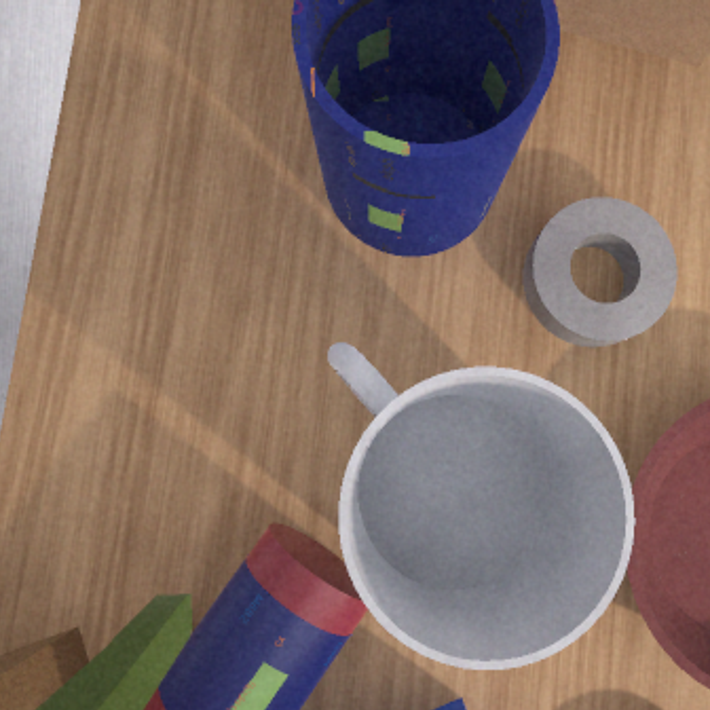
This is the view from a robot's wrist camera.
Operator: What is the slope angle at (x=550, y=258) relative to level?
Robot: ~0°
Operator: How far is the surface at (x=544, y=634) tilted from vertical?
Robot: ~1°
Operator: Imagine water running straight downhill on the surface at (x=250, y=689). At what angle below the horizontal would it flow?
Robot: ~10°
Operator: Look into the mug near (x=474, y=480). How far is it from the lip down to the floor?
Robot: ~8.4 cm
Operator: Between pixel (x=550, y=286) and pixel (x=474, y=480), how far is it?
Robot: ~9.2 cm
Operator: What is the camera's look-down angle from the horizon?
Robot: ~82°
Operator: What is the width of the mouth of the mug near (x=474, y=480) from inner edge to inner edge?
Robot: ~8.5 cm
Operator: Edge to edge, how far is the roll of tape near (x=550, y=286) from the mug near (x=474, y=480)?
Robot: ~4.1 cm
